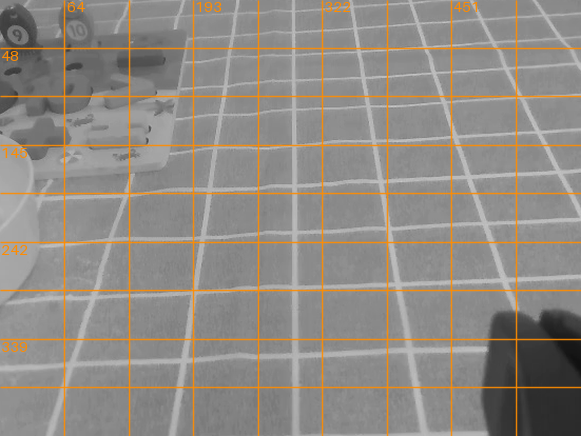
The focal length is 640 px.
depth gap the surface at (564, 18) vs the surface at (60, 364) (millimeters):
209
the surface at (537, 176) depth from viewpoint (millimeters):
348
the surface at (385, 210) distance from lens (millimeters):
336
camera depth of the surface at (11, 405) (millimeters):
260
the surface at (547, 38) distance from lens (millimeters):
461
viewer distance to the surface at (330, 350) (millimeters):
270
